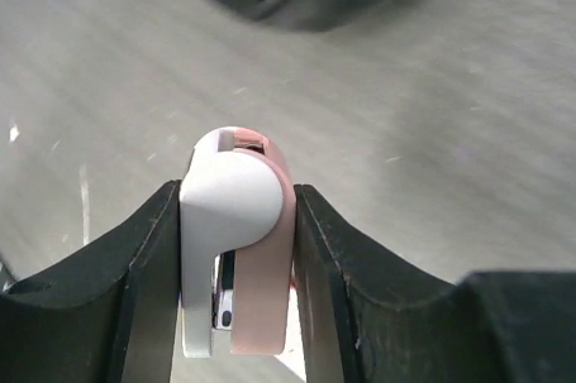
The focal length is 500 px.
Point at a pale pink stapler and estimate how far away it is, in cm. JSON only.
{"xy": [237, 196], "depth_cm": 12.2}
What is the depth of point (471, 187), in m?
0.246
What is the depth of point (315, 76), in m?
0.293
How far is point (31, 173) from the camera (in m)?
0.429
